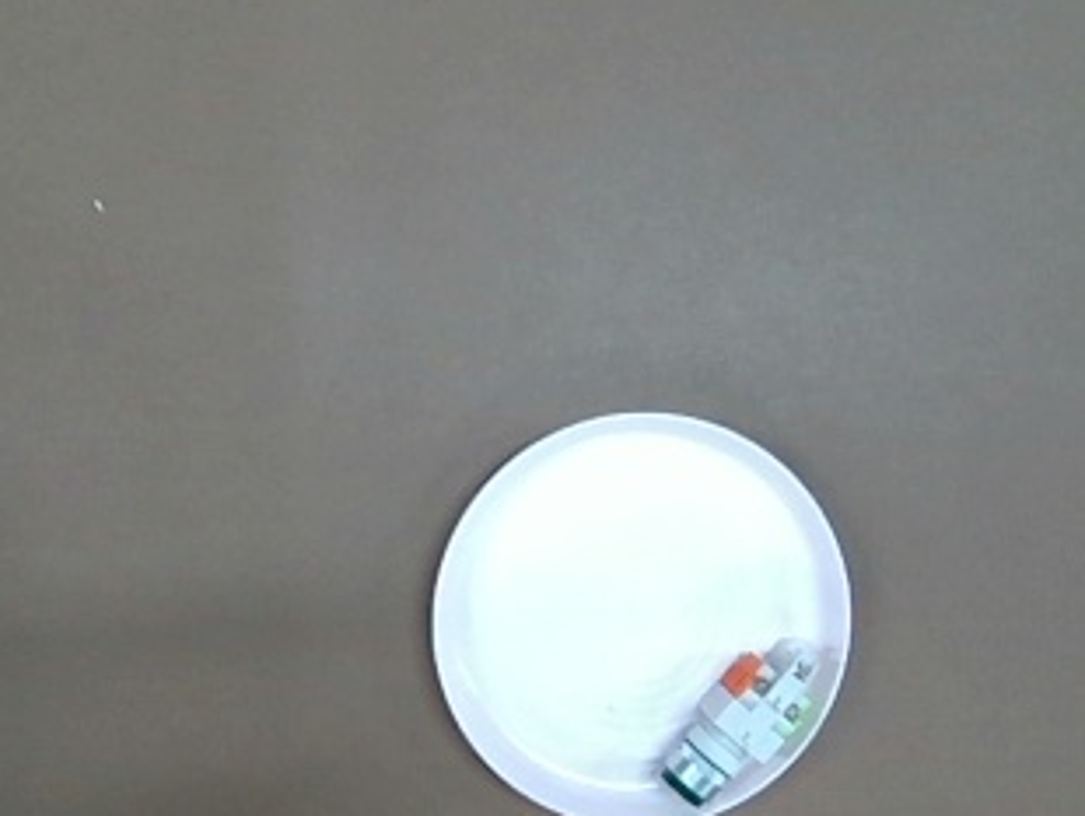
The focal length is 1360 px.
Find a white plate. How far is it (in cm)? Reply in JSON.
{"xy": [638, 551], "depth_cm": 60.6}
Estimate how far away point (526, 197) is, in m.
0.590
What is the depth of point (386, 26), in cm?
58.1
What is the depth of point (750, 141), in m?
0.589
